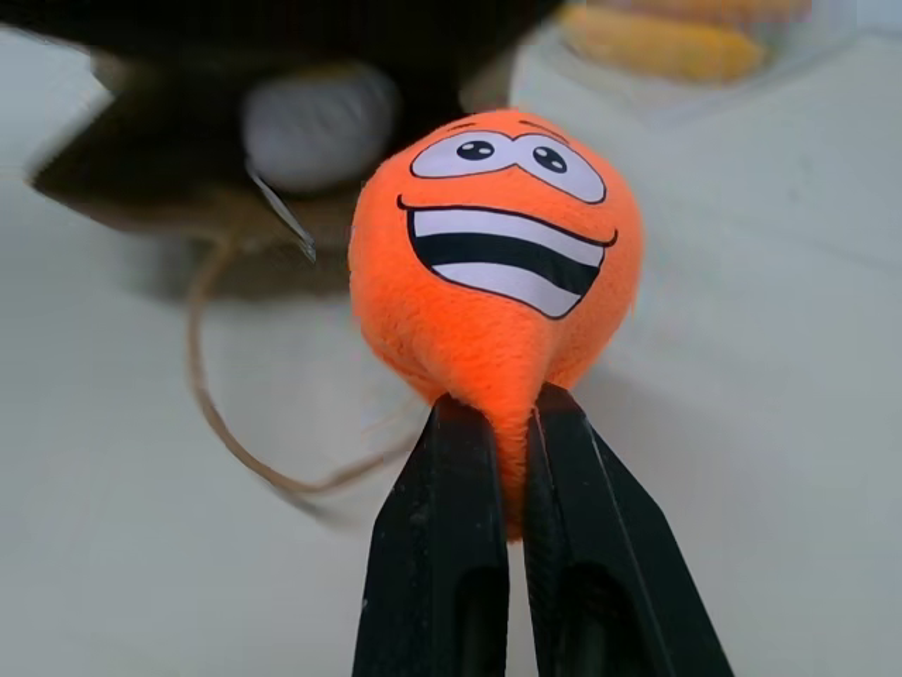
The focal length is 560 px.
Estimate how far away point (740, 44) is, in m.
0.411
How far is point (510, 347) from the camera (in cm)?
8.7
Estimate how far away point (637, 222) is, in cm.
12.3
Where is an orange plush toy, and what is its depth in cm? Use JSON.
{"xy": [496, 239], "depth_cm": 9.9}
